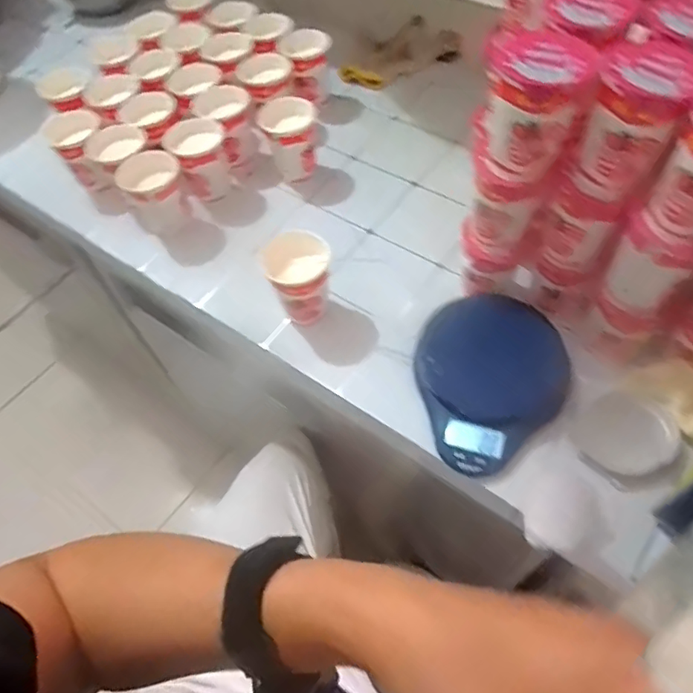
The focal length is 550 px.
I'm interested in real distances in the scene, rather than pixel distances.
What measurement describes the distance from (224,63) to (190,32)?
0.13 m

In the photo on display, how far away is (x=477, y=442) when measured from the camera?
0.49 m

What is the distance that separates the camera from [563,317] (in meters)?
0.55

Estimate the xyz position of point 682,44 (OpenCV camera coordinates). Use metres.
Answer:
(0.235, -0.211, 0.382)

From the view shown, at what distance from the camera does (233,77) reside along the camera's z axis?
2.364 ft

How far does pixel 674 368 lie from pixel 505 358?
5.90 inches

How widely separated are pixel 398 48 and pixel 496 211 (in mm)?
577

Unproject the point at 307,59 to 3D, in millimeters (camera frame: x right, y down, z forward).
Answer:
(-51, -378, 720)

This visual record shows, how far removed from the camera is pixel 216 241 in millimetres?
698

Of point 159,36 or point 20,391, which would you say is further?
point 20,391

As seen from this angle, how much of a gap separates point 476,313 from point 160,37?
63.6cm

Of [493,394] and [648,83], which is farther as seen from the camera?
[493,394]

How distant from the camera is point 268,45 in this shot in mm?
767

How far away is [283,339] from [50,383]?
133.2cm

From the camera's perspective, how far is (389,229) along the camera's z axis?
2.159 ft

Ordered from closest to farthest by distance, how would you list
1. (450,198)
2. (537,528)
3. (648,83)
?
(648,83) < (537,528) < (450,198)

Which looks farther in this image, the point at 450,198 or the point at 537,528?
the point at 450,198

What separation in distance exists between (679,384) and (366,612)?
41.6cm

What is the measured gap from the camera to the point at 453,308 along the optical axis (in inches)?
21.62

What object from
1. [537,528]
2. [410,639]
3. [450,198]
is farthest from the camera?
[450,198]

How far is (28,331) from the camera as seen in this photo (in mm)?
1663

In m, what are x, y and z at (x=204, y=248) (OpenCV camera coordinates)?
(-0.182, -0.125, 0.697)

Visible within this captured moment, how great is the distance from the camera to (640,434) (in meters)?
0.48
